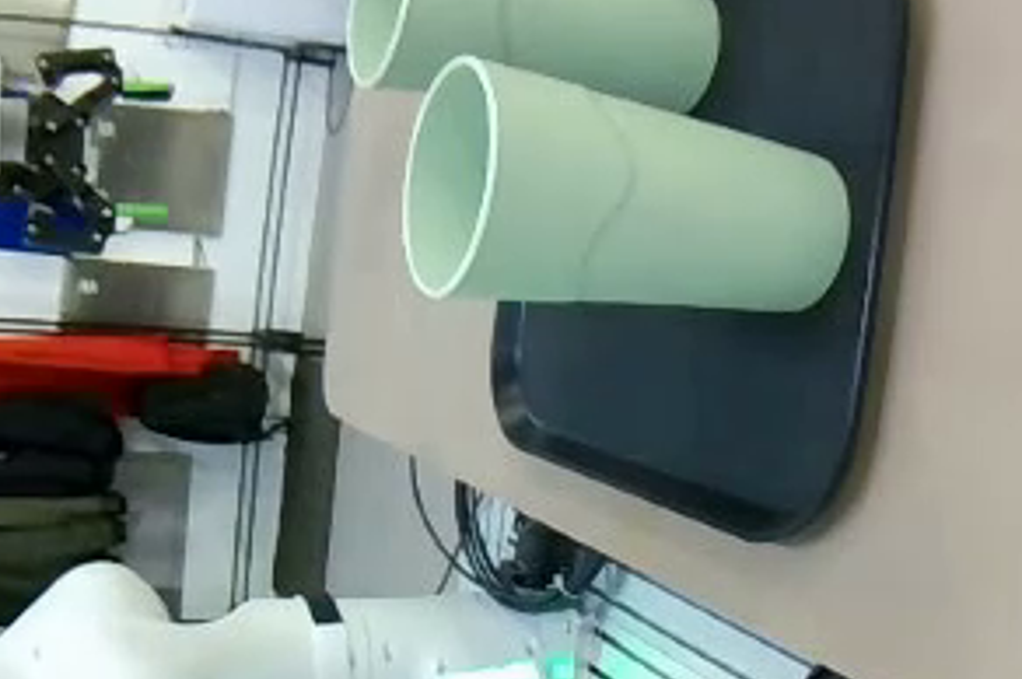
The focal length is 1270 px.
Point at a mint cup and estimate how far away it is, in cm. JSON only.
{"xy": [547, 190], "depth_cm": 41.4}
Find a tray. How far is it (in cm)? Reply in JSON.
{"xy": [719, 418], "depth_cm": 56.6}
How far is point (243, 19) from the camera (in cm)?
393.5
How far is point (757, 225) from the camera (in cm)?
46.5
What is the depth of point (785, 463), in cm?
51.9
